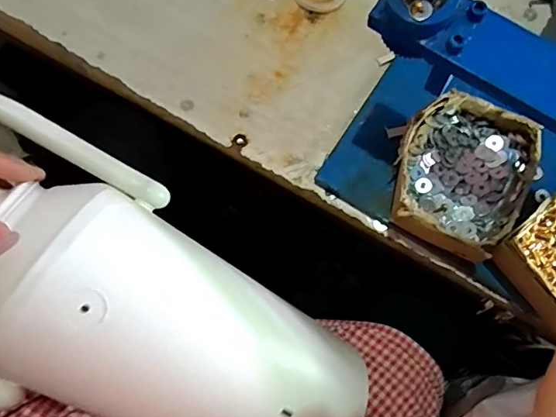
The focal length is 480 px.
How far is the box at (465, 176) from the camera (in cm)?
44.1
